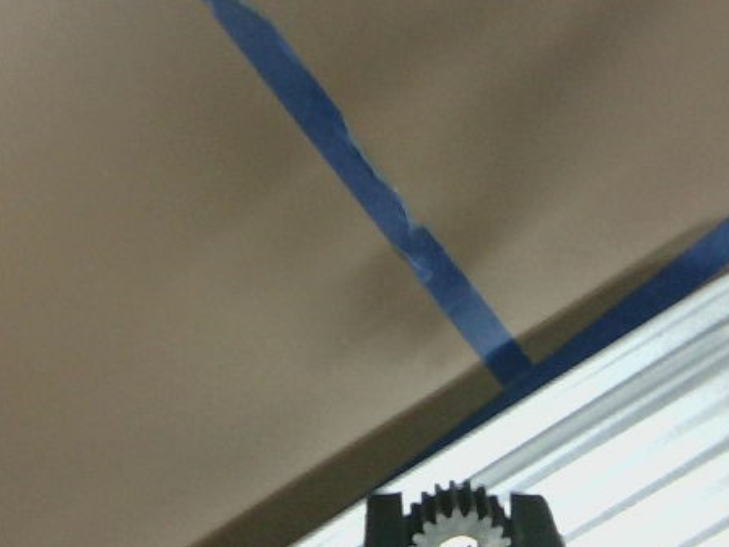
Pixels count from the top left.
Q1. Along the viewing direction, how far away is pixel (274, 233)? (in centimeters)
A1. 19.1 cm

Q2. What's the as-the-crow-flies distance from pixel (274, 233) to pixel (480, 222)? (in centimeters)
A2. 5.2 cm

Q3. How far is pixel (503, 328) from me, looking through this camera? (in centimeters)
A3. 19.3 cm

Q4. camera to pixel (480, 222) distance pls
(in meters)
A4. 0.189 m

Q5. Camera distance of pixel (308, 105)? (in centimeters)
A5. 18.5 cm

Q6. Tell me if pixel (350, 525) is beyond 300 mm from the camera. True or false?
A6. false

